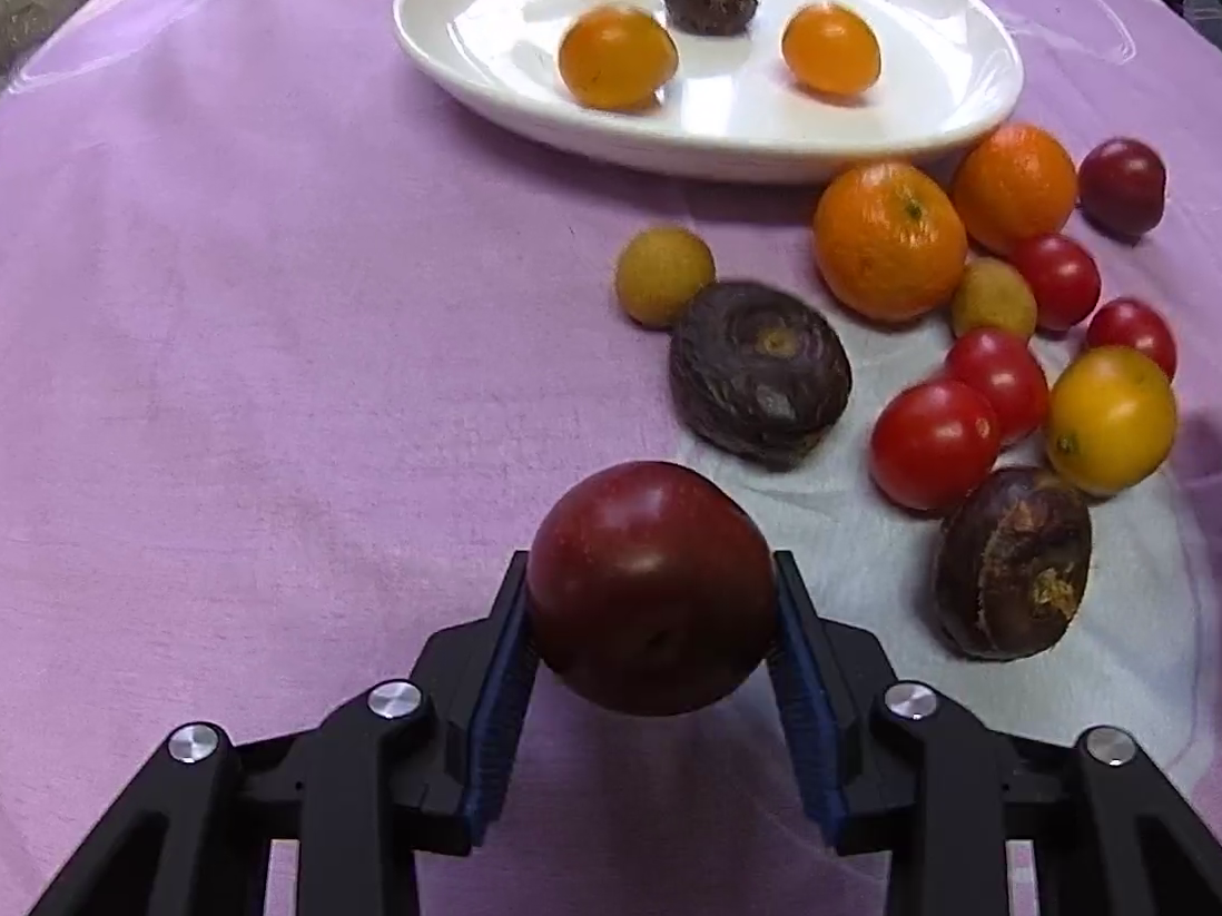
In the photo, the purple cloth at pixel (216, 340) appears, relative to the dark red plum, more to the left.
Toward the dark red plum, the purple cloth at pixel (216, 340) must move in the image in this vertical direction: down.
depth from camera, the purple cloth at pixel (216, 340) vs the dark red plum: farther
